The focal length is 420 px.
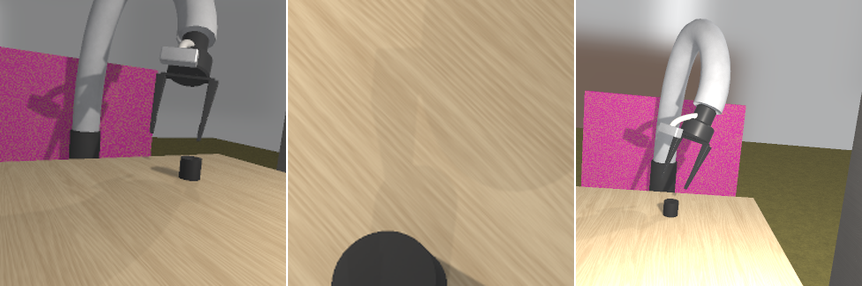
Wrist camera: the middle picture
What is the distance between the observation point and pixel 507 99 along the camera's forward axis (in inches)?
8.10

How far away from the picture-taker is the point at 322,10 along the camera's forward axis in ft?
0.79

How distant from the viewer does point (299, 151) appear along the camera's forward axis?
0.689 ft

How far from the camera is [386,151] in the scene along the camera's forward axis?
20.4cm
